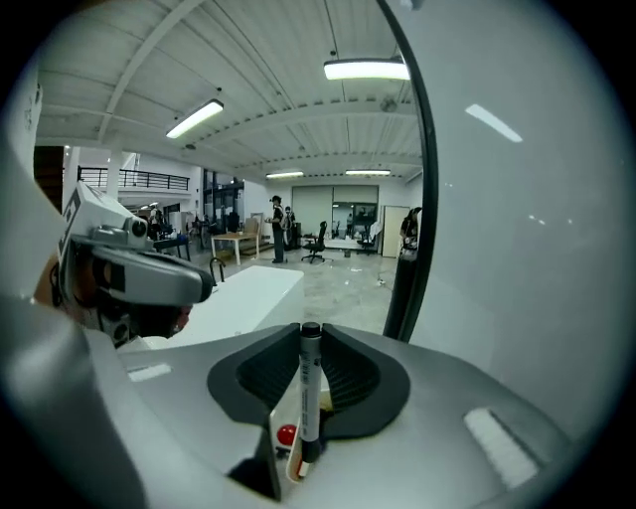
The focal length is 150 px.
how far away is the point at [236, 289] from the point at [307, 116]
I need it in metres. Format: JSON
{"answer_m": 2.52}
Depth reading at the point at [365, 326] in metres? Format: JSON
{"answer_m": 1.69}
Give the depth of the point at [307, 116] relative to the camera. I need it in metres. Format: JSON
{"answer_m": 1.80}
